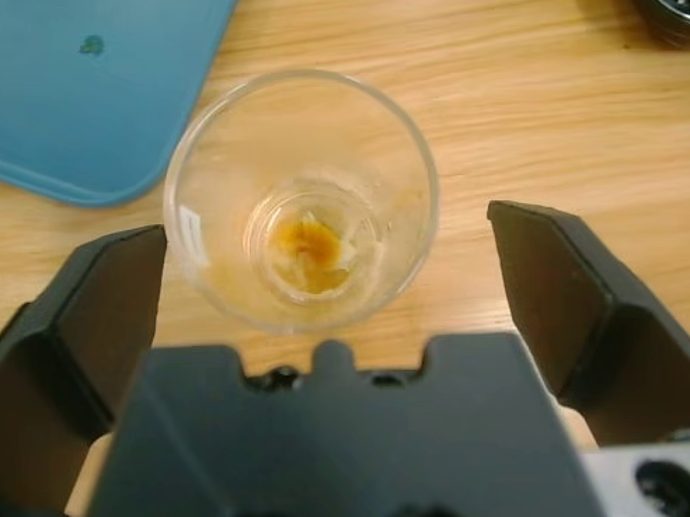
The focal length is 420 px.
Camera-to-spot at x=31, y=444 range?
6.9 centimetres
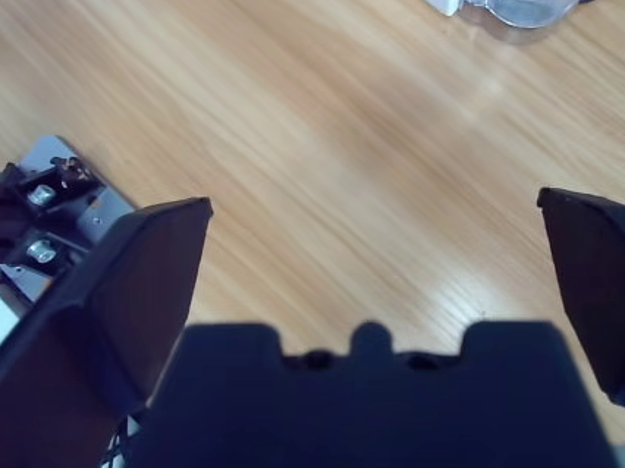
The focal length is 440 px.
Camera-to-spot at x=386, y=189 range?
32.3 centimetres
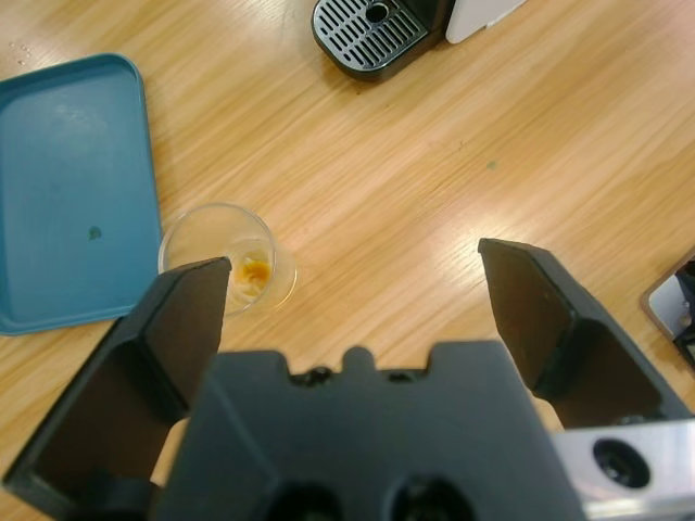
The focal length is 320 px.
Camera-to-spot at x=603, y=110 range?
28.5 centimetres
